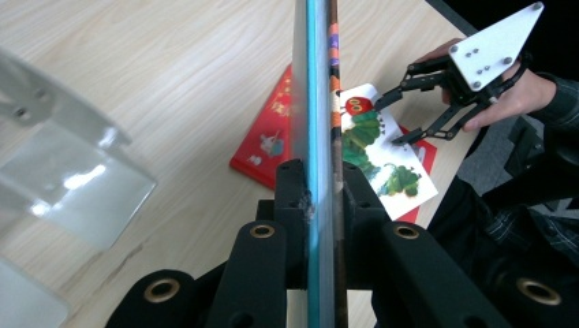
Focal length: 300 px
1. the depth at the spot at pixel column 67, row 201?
Maybe 11.9 inches.
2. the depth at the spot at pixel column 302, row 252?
Maybe 3.1 inches.
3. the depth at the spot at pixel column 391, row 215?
Maybe 14.4 inches.
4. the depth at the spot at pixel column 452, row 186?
Maybe 20.4 inches.
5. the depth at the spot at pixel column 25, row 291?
Maybe 10.8 inches.
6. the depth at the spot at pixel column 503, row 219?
Maybe 17.5 inches.
